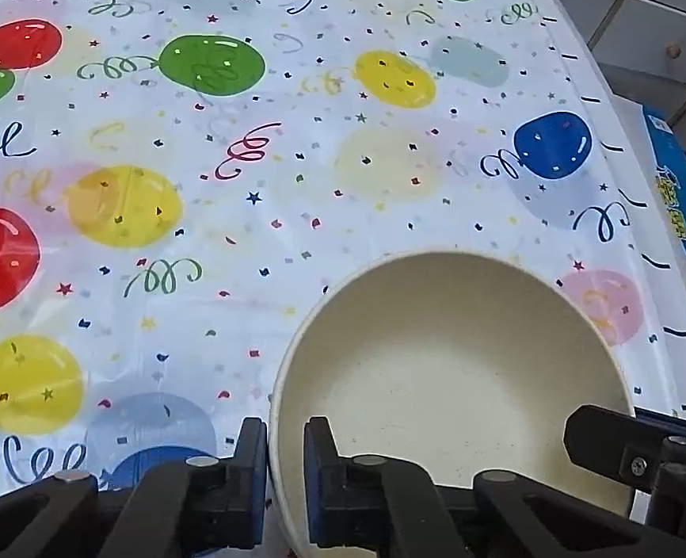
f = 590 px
Q: How far do you reckon the spot at pixel <234, 521> is from the spot at pixel <248, 47> (cm)?
A: My estimate is 24.6 cm.
Q: What is the distance between the camera and the spot at pixel <170, 196> (cm)?
A: The camera is 23.1 cm from the spot at pixel <170, 196>.
Q: Can you tell how far the spot at pixel <74, 132> is from the camera (cm)?
A: Close to 23.5 cm.
Q: What distance is the spot at pixel <135, 2> from the camera at (cm)?
A: I'd estimate 28.1 cm.
